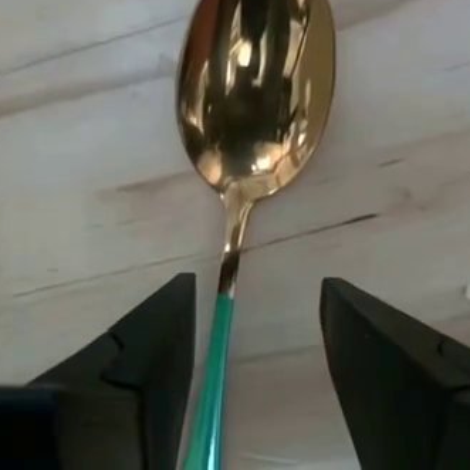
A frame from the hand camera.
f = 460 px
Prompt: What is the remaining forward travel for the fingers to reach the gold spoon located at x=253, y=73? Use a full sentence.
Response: The approach depth from the fingertips to the gold spoon located at x=253, y=73 is about 0.7 centimetres.

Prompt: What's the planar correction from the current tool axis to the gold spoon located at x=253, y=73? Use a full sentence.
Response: Aligning the claw with the gold spoon located at x=253, y=73 in the gripper frame takes 0.3 centimetres to the left and 5.0 centimetres up.

